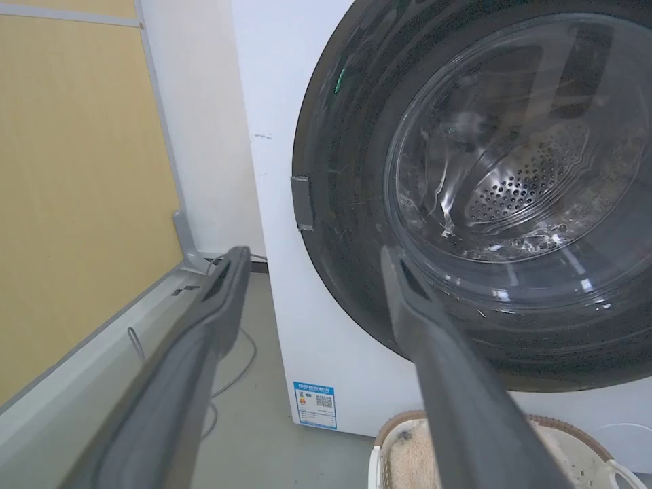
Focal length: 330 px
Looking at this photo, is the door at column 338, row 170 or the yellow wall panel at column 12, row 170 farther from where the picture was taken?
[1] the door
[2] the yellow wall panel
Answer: [2]
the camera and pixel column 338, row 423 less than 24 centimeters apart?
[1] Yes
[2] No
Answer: [2]
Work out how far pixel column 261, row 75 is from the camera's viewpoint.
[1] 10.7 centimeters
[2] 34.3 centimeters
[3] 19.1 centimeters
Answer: [2]
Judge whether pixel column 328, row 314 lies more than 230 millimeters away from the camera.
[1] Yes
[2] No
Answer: [1]
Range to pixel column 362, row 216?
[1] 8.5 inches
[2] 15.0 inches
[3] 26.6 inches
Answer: [2]
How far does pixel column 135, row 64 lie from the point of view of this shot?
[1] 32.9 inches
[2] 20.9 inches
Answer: [1]
